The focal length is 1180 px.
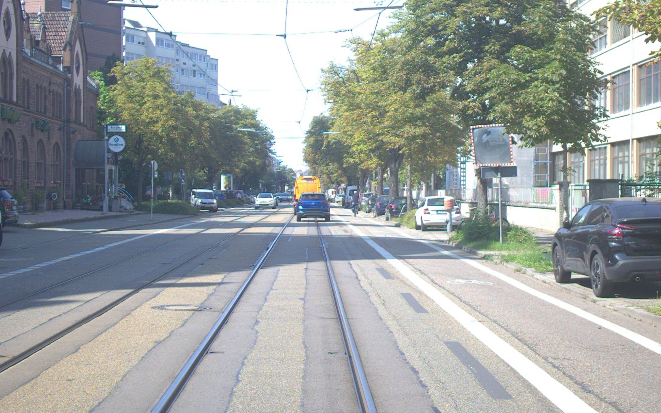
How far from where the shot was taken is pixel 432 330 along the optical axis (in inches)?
535

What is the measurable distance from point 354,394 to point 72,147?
206 feet

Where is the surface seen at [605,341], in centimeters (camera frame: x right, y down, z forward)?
(307, 154, 1311)

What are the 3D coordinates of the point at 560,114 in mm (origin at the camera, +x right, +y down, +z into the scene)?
(4814, -1820, 24485)

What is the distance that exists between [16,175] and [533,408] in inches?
1996

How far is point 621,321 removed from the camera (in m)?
15.7

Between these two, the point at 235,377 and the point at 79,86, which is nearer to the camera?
the point at 235,377

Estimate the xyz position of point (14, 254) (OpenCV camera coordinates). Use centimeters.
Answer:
(-785, 129, 2954)

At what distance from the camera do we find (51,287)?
1883 centimetres

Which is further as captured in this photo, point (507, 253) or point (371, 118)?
point (371, 118)

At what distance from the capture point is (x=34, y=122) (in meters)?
60.7

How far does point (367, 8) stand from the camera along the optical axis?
3971cm

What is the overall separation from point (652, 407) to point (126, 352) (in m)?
5.07

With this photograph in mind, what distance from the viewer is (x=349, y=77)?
72360mm

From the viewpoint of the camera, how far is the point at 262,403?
8659 mm

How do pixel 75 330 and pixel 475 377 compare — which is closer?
pixel 475 377

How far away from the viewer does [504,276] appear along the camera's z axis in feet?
75.4

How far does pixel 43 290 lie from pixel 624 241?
903 cm

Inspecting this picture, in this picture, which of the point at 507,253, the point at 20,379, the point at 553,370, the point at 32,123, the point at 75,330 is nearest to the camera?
the point at 20,379

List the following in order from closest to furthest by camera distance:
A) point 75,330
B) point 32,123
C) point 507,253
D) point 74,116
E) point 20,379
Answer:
point 20,379
point 75,330
point 507,253
point 32,123
point 74,116

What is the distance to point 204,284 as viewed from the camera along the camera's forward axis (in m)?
19.8

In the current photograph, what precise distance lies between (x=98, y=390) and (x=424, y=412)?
260cm

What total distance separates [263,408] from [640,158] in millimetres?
60970
